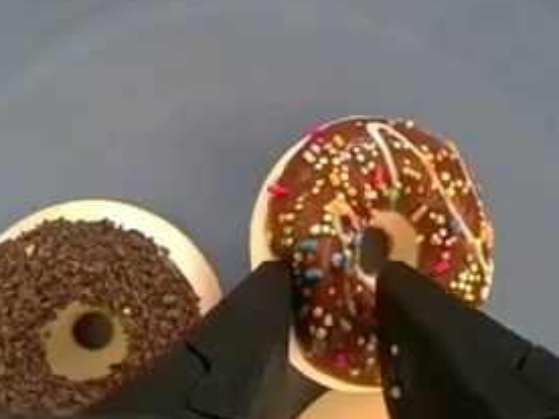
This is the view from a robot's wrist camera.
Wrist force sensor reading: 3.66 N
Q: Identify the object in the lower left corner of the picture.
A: It is a ring donut covered in dark brown sprinkles.
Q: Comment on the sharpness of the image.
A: Slightly soft and low-resolution
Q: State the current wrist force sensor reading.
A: 3.66 N
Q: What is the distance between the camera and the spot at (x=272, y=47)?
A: roughly 12.4 centimeters
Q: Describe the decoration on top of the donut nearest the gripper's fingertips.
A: It has multicoloured sprinkles and thin white icing lines over a brown glaze.
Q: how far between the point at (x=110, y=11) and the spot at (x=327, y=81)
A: roughly 4.3 centimeters
